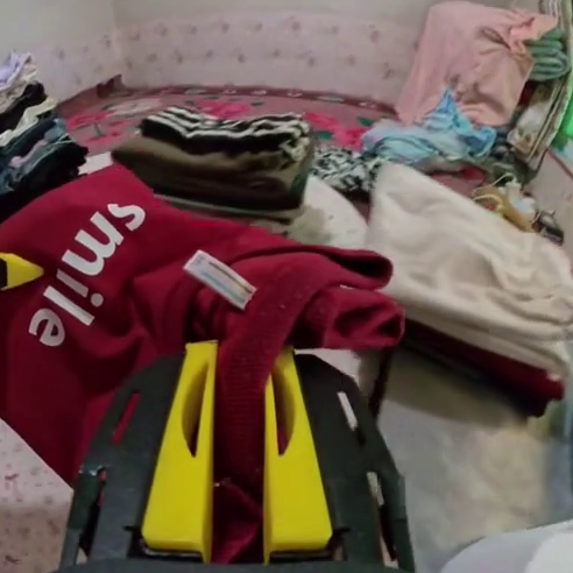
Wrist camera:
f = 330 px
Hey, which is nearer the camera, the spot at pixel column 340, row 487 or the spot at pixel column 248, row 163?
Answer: The spot at pixel column 340, row 487, it seems.
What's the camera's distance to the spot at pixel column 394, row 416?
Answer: I'd estimate 430 millimeters.
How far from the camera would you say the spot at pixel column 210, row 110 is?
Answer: It's roughly 2106 millimeters from the lens.
